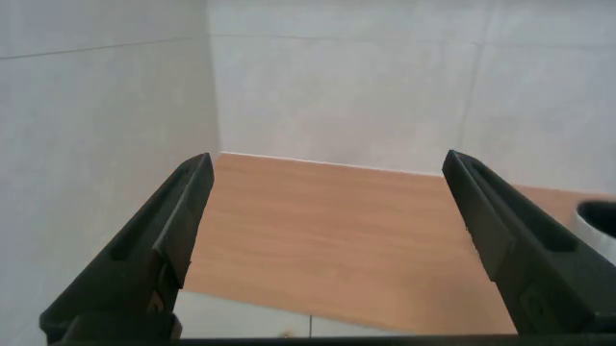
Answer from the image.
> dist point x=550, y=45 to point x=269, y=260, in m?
0.902 m
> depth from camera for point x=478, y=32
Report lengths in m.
0.828 m
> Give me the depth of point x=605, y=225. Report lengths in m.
0.476 m
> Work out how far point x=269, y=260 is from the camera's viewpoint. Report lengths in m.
0.652 m
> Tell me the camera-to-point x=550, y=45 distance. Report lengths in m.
0.809 m
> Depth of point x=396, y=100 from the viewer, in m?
0.953 m
